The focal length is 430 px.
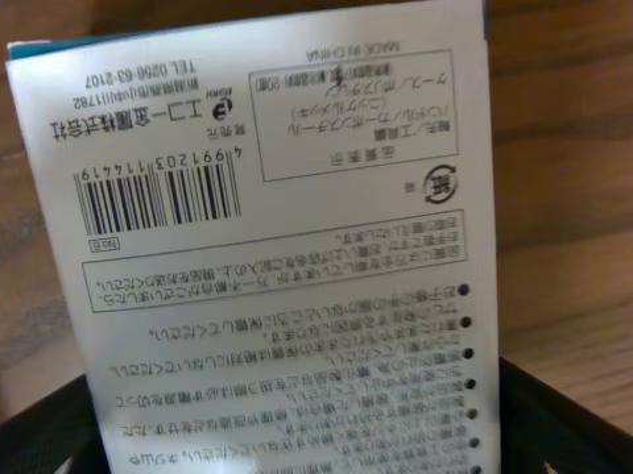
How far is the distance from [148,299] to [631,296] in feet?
0.345

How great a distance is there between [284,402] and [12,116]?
79 mm

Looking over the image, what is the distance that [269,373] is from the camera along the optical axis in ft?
0.254

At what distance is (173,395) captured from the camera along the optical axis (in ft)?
0.252

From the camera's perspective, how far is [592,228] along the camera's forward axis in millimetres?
97

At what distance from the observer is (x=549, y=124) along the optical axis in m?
0.092

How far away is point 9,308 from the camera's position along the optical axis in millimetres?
92

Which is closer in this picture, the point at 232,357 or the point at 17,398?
the point at 232,357

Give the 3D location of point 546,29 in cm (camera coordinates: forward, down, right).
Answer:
(8.8, -4.3, 4.7)

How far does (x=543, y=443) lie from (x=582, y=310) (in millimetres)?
36

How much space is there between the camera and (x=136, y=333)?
0.243ft

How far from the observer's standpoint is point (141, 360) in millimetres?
75

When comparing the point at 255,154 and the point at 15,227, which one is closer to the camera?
the point at 255,154

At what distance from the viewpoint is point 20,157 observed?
87 mm

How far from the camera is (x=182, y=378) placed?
76 mm

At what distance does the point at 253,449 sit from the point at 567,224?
82 millimetres

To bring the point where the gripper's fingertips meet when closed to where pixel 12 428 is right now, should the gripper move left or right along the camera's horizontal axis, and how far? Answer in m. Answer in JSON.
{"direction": "left", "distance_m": 0.044}

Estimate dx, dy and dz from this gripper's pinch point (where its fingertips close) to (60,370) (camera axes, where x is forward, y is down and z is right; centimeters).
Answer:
(0.1, -0.4, -5.6)

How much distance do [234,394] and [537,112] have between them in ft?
0.275

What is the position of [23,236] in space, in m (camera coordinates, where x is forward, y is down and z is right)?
(0.090, 0.000, -0.063)

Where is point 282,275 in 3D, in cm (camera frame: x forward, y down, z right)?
(7.4, 0.7, -0.6)

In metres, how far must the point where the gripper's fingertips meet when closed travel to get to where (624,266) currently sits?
0.079

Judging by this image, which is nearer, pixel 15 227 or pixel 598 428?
pixel 598 428

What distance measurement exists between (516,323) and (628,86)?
5.6 centimetres
